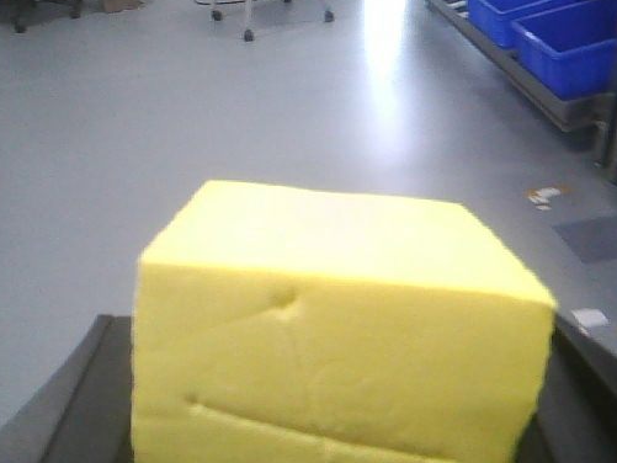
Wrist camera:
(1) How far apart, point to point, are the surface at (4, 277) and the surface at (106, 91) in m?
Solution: 1.28
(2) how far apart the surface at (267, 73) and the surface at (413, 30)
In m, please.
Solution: 0.85
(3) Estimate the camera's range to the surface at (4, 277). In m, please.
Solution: 1.80
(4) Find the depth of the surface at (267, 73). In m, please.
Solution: 2.84
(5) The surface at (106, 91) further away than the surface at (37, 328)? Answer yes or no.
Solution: Yes.
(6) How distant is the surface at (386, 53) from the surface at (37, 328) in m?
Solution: 2.02
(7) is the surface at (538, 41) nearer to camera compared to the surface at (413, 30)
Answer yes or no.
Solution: Yes.
